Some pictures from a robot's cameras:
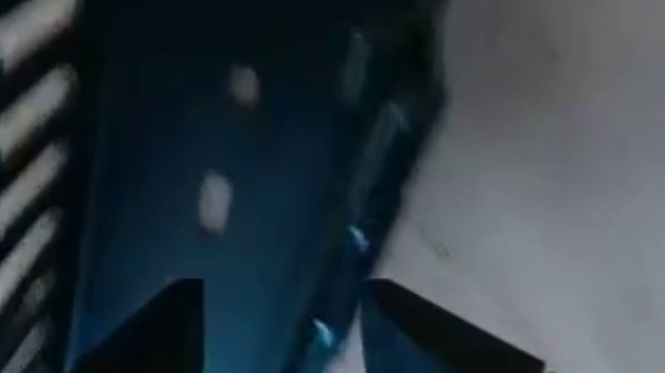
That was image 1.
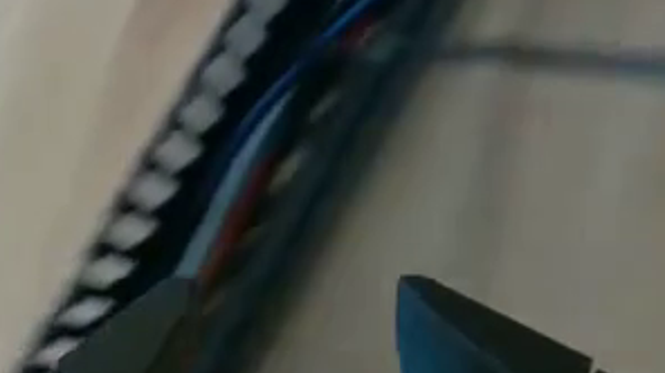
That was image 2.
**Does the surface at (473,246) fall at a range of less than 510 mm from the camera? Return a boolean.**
true

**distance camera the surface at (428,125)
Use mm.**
239 mm

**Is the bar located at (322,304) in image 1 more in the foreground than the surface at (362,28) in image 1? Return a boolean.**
false

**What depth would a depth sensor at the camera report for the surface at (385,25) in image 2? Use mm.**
248 mm

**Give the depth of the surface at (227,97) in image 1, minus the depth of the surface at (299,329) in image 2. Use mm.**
-110 mm

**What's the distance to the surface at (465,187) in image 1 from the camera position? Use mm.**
126 mm

